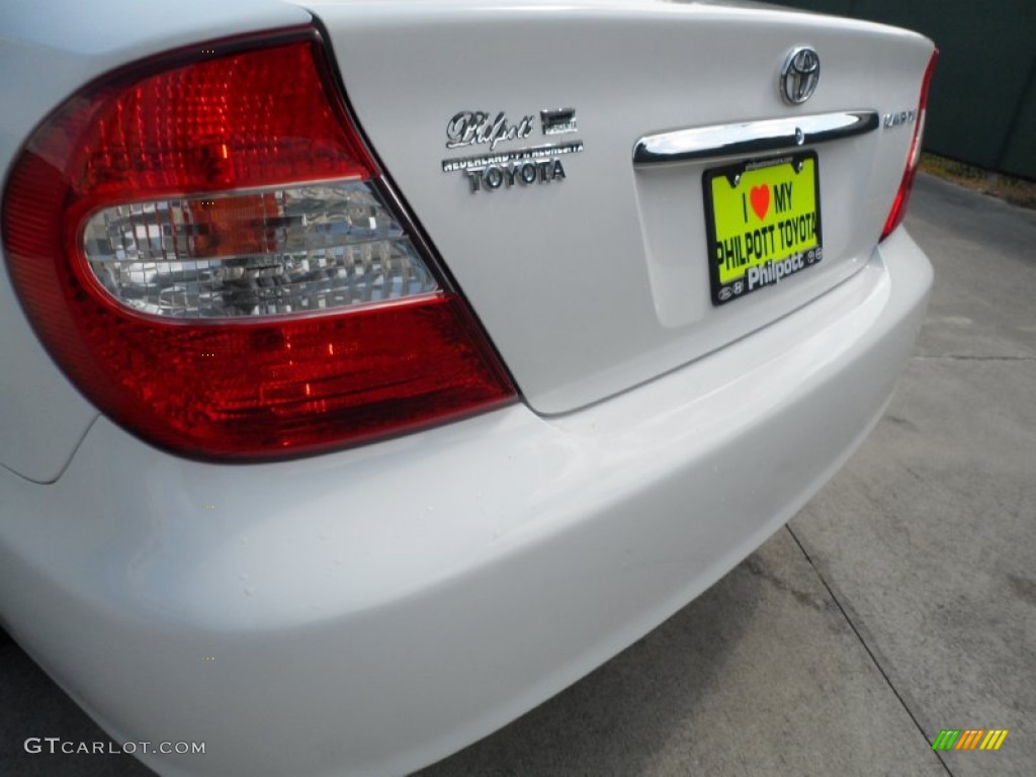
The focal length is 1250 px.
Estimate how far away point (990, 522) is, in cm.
272.9
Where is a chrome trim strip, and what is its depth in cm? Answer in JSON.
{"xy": [751, 138], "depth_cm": 171.3}
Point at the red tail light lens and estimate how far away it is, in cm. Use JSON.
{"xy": [912, 157], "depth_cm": 219.1}
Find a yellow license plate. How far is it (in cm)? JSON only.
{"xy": [762, 223], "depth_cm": 182.1}
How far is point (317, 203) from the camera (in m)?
1.351
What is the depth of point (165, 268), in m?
1.327
